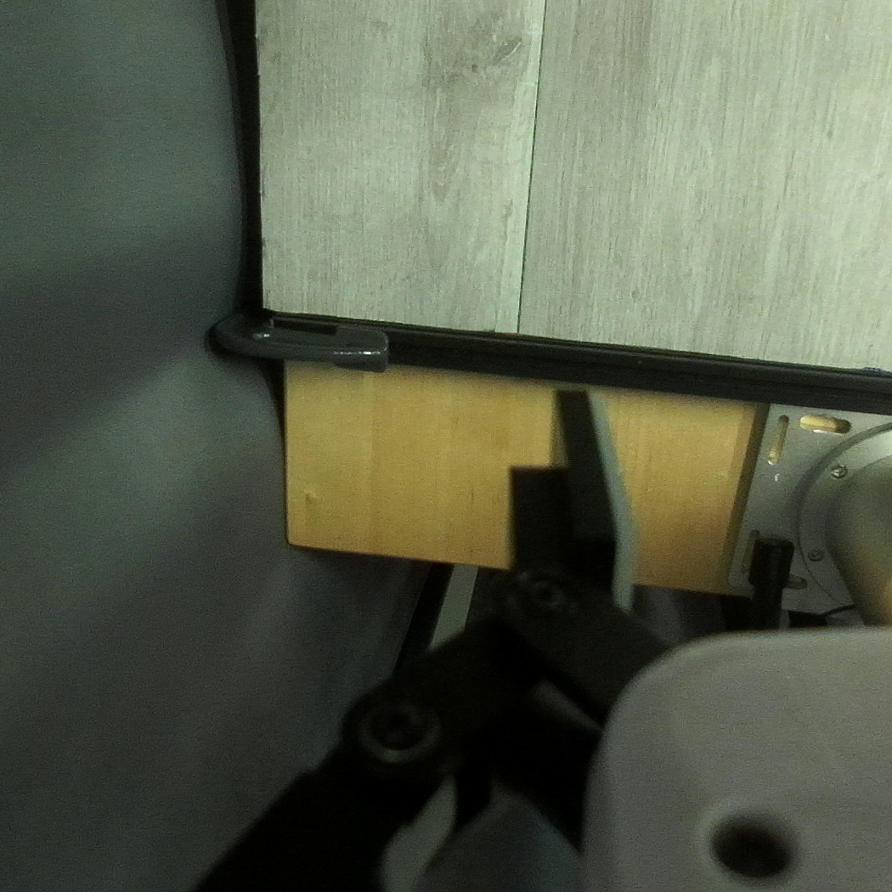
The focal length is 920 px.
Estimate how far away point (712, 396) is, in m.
0.531
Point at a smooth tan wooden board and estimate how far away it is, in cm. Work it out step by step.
Location: (397, 55)
Opposite edges: (262, 152), (529, 152)
Apparent size = 529 - 262 = 267 px
Physical size ≈ 15.3 cm
Depth = focal length · physical size / apparent size = 920 · 15.3 / 267 = 52.7 cm
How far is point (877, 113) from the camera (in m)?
0.481
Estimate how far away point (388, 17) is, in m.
0.493
